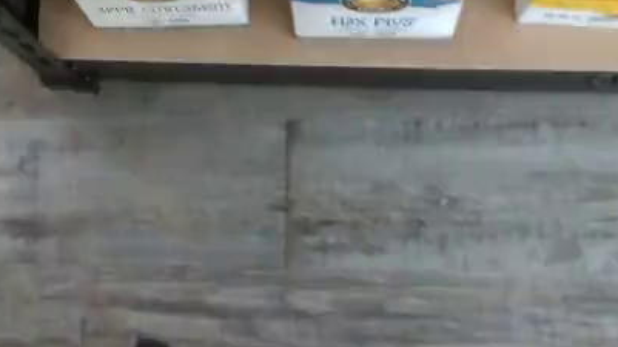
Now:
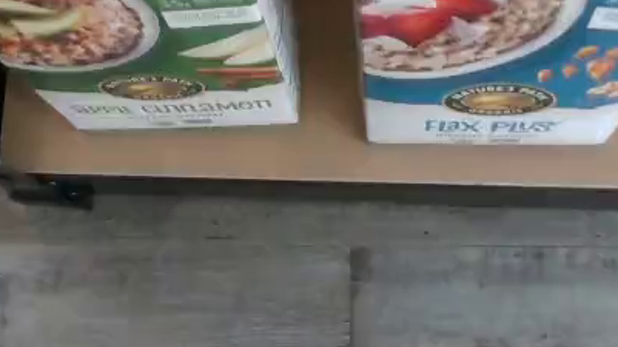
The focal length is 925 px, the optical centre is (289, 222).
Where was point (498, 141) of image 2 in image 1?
[381, 34]
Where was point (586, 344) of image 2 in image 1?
[448, 184]
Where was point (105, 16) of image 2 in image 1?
out of view
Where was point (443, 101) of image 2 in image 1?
[340, 1]
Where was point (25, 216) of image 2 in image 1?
[50, 98]
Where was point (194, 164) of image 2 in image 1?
[176, 52]
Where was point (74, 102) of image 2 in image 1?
[97, 3]
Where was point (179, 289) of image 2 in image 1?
[164, 149]
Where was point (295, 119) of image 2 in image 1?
[246, 20]
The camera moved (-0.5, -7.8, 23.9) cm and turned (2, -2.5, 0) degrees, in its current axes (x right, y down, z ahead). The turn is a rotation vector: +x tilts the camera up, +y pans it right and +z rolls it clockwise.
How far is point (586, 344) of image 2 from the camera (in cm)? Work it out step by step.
Same point in image 1: (448, 184)
Lens distortion: small
With the camera's turn undone = (448, 184) rotated by (-2, 2.5, 0) degrees = (490, 216)
Parallax in y = 216 - 344 = -128 px
Pixels from centre = 216 - 222 = -6 px
Depth = (focal length * move down - pixels from centre * move ahead) / parallax = (925 * (-7.8) - (-6) * 23.9) / (-128) = (-7215 - (-143.4)) / (-128) = -7071.6 / (-128) = 55.2 cm
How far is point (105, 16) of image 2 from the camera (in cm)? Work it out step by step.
Same point in image 1: out of view, so can't triangulate
Depth by eye ≈ 35.8 cm
